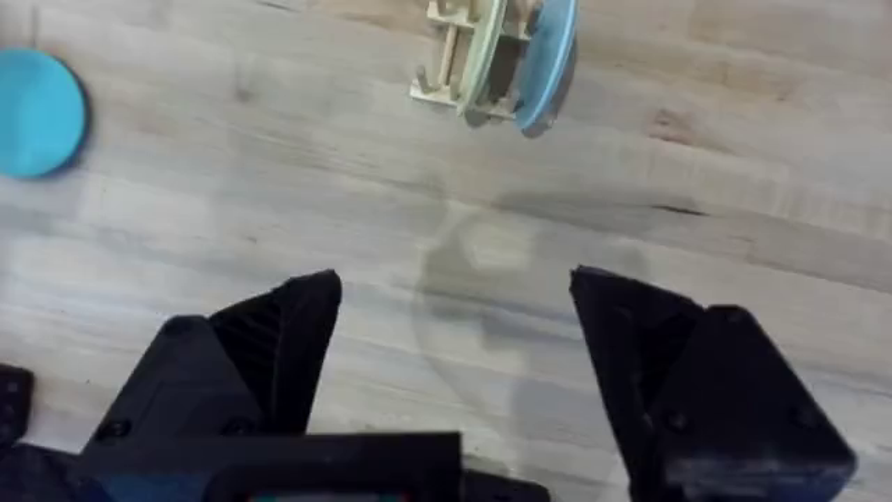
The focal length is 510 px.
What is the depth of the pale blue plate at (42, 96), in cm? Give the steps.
Actual span ≈ 10.7 cm
Opposite edges: (43, 53), (43, 173)
Apparent span = 173 - 53 = 120 px
Depth = focal length * actual span / apparent span = 510 * 10.7 / 120 = 45.5 cm
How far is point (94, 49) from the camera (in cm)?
46.2
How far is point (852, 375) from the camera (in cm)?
46.2
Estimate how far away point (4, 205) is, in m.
0.472
